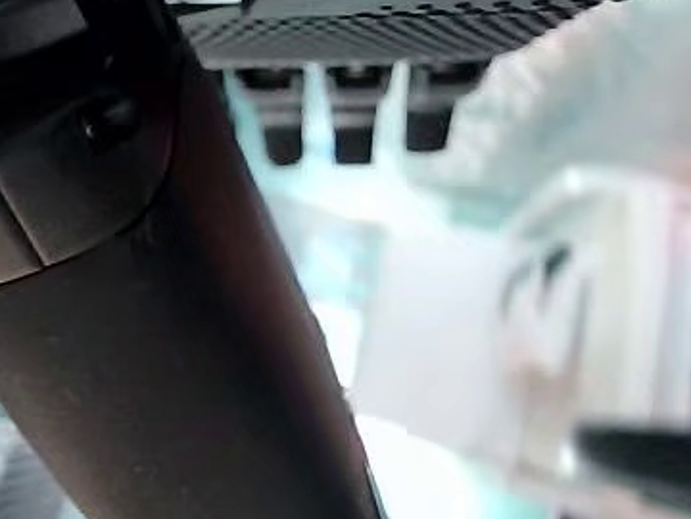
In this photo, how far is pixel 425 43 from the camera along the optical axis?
0.08 metres

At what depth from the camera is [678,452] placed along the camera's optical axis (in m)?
0.38

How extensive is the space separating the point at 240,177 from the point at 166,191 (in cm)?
1.1

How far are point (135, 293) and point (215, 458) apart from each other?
23mm

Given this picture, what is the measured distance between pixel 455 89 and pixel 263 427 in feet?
0.30

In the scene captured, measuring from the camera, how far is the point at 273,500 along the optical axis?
70 millimetres

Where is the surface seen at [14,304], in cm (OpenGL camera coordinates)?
(-3.3, -0.5, -5.5)

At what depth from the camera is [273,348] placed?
0.213ft

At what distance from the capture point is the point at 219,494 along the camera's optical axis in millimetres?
68

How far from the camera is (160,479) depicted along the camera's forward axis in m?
0.07

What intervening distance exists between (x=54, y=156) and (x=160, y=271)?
0.01 metres

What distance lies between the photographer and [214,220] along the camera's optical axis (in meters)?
0.06

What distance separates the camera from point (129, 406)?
0.06m

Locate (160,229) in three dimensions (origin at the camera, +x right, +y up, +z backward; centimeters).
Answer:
(-1.8, 0.3, -5.5)

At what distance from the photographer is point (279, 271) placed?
0.219 ft

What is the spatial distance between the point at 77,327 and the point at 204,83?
0.095ft

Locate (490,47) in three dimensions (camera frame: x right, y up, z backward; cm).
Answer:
(2.1, 3.1, -8.5)
